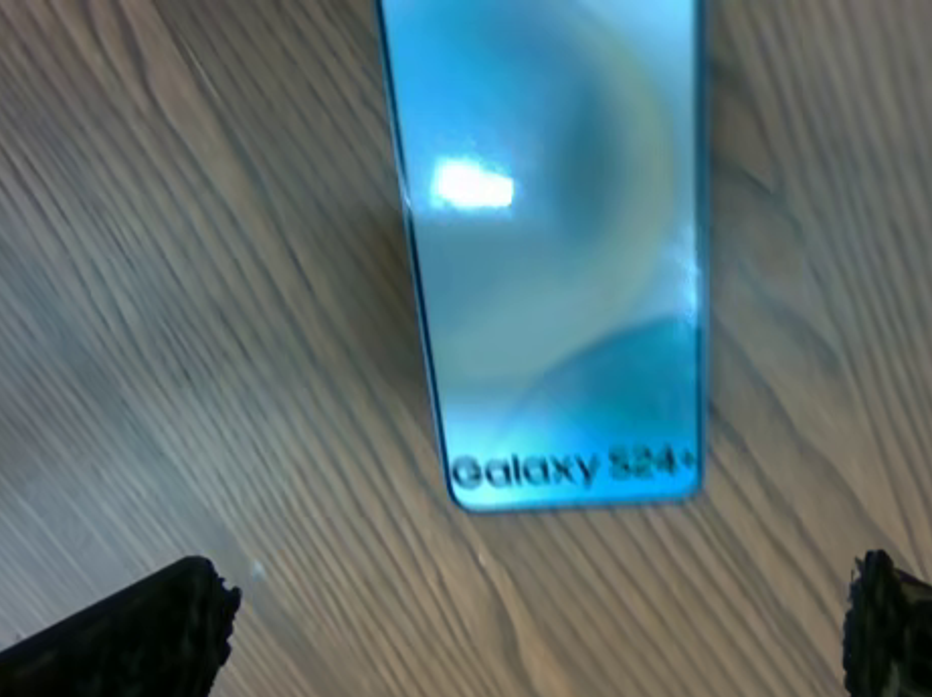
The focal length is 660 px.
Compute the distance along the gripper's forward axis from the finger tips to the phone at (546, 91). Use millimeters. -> about 97 mm
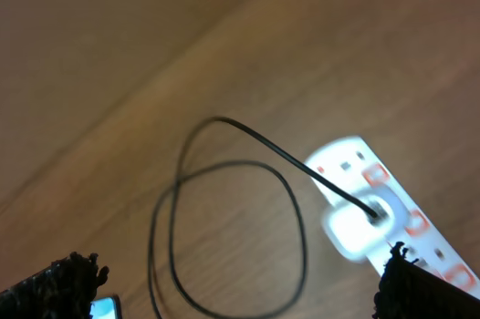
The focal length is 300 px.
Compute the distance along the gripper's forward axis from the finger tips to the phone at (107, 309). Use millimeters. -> about 206 mm
